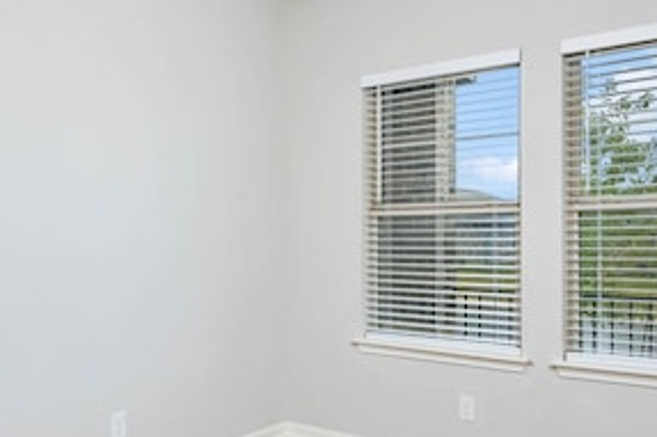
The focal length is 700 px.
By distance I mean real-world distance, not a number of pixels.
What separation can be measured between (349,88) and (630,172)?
5.17 feet

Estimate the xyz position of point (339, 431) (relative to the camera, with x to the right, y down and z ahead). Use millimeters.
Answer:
(55, 1225, 3997)

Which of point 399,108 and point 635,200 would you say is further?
point 399,108

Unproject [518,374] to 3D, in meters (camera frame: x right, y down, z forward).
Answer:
(0.90, 0.75, 3.41)

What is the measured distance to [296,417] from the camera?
13.7 feet

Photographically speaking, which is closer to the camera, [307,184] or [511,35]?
[511,35]

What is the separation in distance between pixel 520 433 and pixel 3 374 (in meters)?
2.36

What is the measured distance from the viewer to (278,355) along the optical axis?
13.8 ft

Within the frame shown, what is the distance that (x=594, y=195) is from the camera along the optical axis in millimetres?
3299

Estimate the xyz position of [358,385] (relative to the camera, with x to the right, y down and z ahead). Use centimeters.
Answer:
(16, 94, 393)

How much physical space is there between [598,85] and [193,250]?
2.12 meters

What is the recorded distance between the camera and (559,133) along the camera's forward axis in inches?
132

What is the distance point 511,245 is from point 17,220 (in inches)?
90.3

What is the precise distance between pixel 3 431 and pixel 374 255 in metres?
2.13

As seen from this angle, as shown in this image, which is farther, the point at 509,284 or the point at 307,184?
the point at 307,184

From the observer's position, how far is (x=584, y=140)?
3335 mm

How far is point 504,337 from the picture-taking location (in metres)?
3.53

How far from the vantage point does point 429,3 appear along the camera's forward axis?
375 centimetres

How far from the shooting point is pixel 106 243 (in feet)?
10.3

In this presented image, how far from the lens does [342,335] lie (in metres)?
4.02

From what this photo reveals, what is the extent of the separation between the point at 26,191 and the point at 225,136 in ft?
4.27
